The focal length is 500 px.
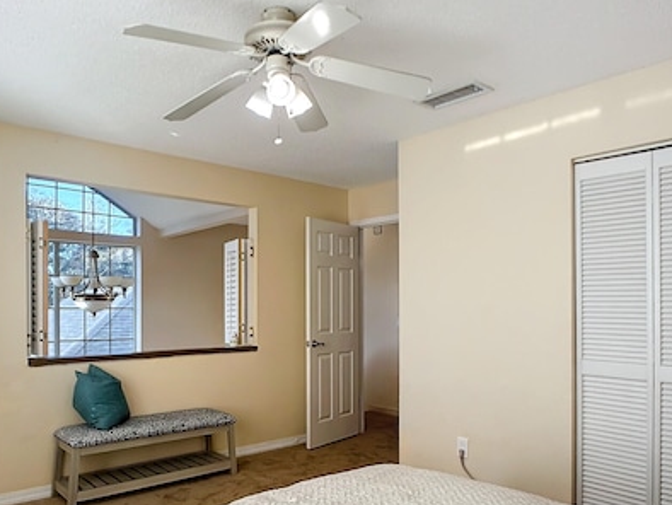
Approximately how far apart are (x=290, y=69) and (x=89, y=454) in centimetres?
278

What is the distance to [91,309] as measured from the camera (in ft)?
14.5

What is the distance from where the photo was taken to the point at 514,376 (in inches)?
119

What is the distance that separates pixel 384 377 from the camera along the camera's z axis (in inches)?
240

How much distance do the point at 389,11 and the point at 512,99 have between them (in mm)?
1251

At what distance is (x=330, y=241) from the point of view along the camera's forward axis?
4.75m

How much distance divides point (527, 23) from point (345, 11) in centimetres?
107

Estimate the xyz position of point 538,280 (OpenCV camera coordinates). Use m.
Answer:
(1.15, 0.18, 2.98)

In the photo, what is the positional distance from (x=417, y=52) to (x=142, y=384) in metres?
2.90

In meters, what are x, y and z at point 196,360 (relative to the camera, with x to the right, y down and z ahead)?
(-1.14, 0.89, 3.97)

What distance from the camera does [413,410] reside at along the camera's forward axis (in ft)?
11.4

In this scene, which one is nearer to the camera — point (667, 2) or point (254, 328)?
point (667, 2)

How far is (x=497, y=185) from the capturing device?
3206 millimetres

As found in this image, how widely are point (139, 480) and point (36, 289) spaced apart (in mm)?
1450

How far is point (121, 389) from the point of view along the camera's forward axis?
11.3ft

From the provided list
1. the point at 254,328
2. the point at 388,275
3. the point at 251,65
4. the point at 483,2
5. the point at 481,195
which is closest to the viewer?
the point at 483,2

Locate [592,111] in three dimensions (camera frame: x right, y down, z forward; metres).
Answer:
(1.36, -0.73, 2.87)

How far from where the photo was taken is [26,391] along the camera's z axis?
3.12m

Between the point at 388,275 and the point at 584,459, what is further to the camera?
the point at 388,275

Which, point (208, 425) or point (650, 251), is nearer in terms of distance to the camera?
point (650, 251)

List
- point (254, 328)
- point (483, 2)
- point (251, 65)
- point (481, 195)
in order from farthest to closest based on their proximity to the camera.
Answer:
point (254, 328) > point (481, 195) > point (251, 65) > point (483, 2)

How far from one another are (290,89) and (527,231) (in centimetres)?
176

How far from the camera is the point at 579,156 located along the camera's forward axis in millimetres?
2893
